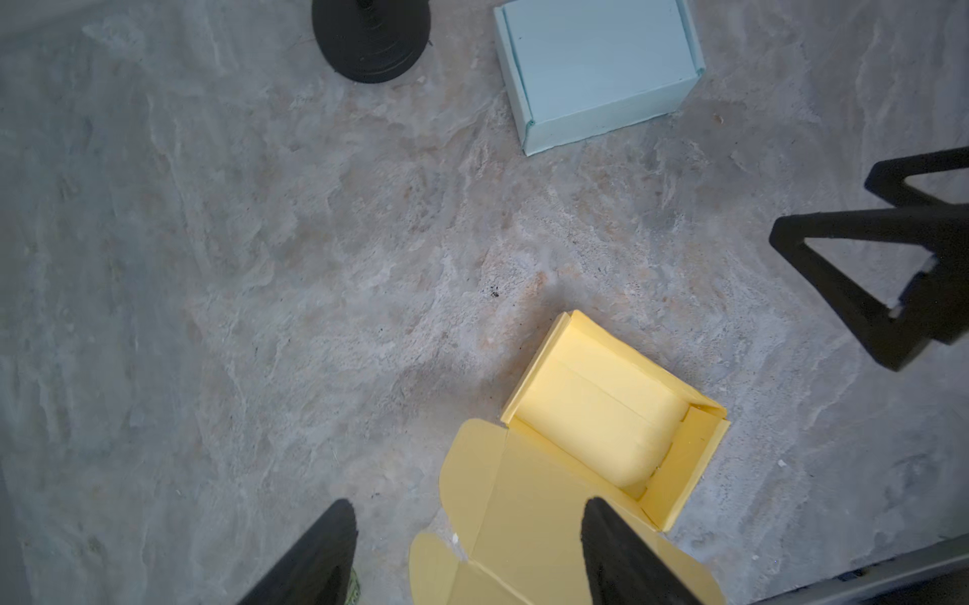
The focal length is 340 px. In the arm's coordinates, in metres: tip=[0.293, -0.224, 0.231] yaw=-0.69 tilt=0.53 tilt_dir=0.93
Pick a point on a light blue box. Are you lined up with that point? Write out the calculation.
Light blue box: at (603, 66)
Spot straight below the gripper: (471, 395)
Offset right in the image ≈ 0.116 m
Offset up in the image ≈ 0.265 m
Image right, in the arm's axes = (cos(yaw), sin(yaw)) = (cos(-0.69), sin(-0.69)) = (0.771, -0.637)
Image up, in the arm's axes = (-sin(yaw), cos(yaw)) = (0.637, 0.771)
Move = offset right × image right + offset up × image up = 0.116 × (0.771, -0.637) + 0.265 × (0.637, 0.771) = (0.258, 0.130) m
Goal = tip + move = (0.293, -0.224) + (0.258, 0.130) = (0.551, -0.094) m
Distance to move = √(0.258² + 0.130²) = 0.289 m
Lined up (within 0.02 m)? 0.289 ≥ 0.02, so no
